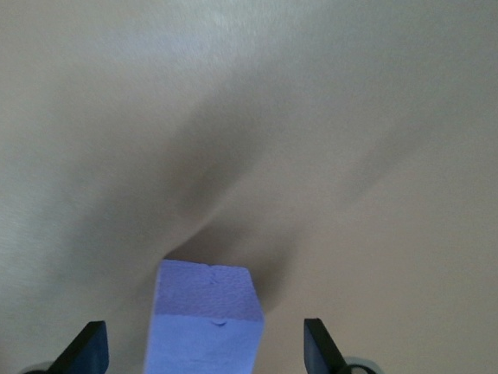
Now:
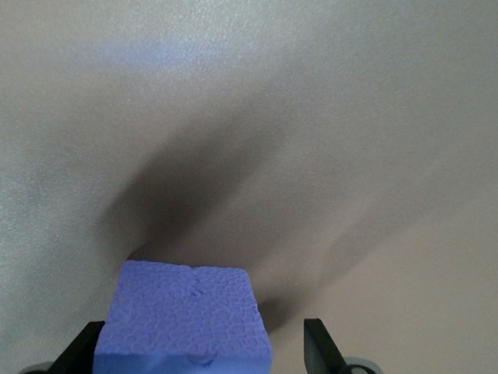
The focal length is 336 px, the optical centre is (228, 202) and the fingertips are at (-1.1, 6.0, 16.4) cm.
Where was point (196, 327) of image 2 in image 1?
[215, 302]
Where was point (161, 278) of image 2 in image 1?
[188, 272]
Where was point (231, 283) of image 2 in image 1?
[237, 277]
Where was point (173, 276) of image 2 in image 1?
[196, 271]
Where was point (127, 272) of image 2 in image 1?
[165, 267]
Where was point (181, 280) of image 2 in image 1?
[203, 274]
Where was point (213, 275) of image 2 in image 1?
[224, 271]
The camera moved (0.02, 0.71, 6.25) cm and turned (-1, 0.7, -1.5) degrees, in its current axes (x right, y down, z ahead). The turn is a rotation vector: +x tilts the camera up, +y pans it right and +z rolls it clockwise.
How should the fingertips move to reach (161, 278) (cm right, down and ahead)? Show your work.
In image 1: (188, 272)
Lens distortion: small
With the camera's turn undone = (188, 272) rotated by (1, -0.7, 1.5) degrees = (182, 265)
Disparity in x = 182 - 161 = 21 px
Pixels from centre = 182 - 228 = -46 px
Depth = (focal length * move right - pixels from centre * move ahead) / disparity = (336 * 0.02 - (-46) * 6.25) / 21 = (6.72 - (-287.5)) / 21 = 294.22 / 21 = 14.0 cm
Right of the camera = (x - centre x) * depth / focal length = (161 - 228) * 14.0 / 336 = -2.8 cm
Down from the camera = (y - centre y) * depth / focal length = (278 - 202) * 14.0 / 336 = 3.2 cm
Offset = (right, down, depth) - fingertips = (-2.8, 3.2, 14.0) - (-1.1, 6.0, 16.4) = (-1.7, -2.8, -2.4) cm
Between the fingers? no
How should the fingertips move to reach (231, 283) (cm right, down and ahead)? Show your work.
In image 1: (237, 277)
Lens distortion: small
With the camera's turn undone = (237, 277) rotated by (1, -0.7, 1.5) degrees = (231, 271)
Disparity in y = 271 - 283 = -12 px
Pixels from centre = 271 - 202 = 69 px
Depth = (focal length * move down - pixels from centre * move ahead) / disparity = (336 * 0.71 - 69 * 6.25) / (-12) = (238.56 - 431.25) / (-12) = -192.69 / (-12) = 16.1 cm
Right of the camera = (x - centre x) * depth / focal length = (231 - 228) * 16.1 / 336 = 0.1 cm
Down from the camera = (y - centre y) * depth / focal length = (283 - 202) * 16.1 / 336 = 3.9 cm
Offset = (right, down, depth) - fingertips = (0.1, 3.9, 16.1) - (-1.1, 6.0, 16.4) = (1.2, -2.1, -0.3) cm
Between the fingers? no
